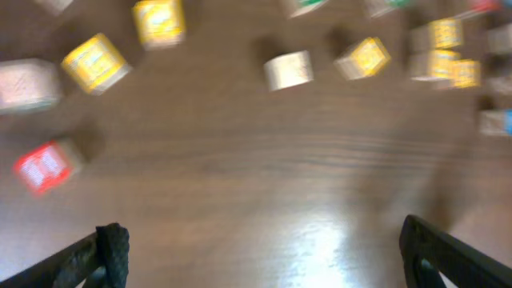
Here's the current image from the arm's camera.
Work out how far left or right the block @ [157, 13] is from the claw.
left 8 cm
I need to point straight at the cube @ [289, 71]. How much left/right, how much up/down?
right 3 cm / up 2 cm
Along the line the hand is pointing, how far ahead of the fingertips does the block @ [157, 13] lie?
18 cm
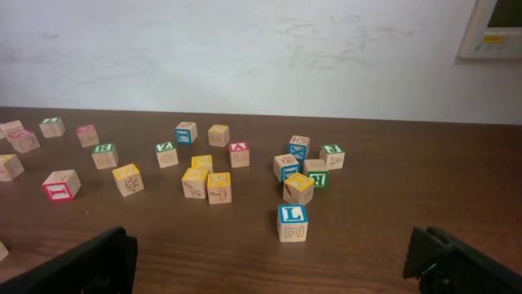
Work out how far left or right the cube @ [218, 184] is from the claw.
left 6 cm
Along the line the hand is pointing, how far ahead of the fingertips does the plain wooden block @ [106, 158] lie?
31 cm
